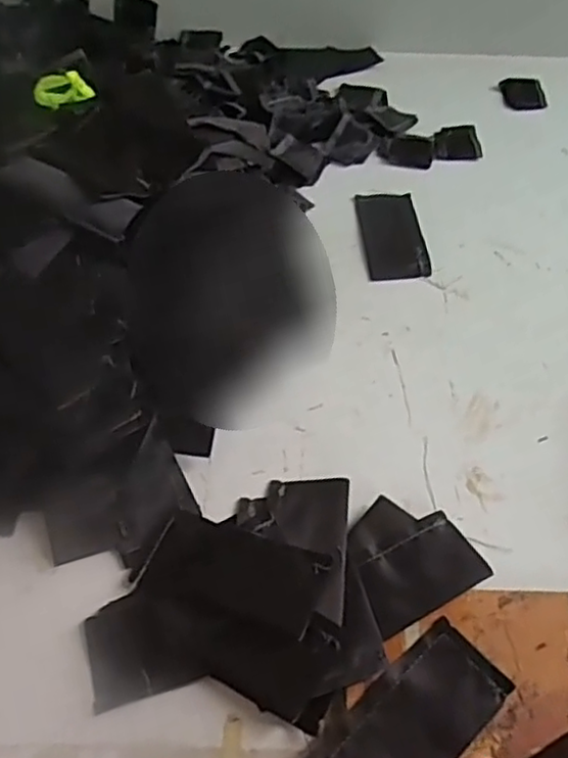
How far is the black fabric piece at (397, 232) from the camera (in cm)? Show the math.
Endpoints: (384, 193), (401, 279)
Physical span ≈ 8.0 cm
Span in the image = √((401 − 384)² + (279 − 193)²) = 88 px
Focal length ≈ 680 px
Distance = focal length × physical span / span in the image = 680 × 8.0 / 88 = 61.8 cm
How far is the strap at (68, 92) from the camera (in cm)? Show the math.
Endpoints: (34, 101), (91, 87)
Physical span ≈ 5.5 cm
Span in the image = √((91 − 34)² + (101 − 87)²) = 59 px
Distance = focal length × physical span / span in the image = 680 × 5.5 / 59 = 63.4 cm
